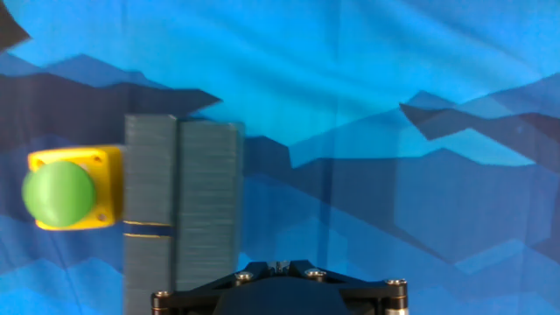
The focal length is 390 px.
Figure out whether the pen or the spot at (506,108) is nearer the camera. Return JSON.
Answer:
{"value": null}
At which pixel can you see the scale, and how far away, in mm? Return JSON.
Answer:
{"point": null, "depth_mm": null}
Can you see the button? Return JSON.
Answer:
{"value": true}
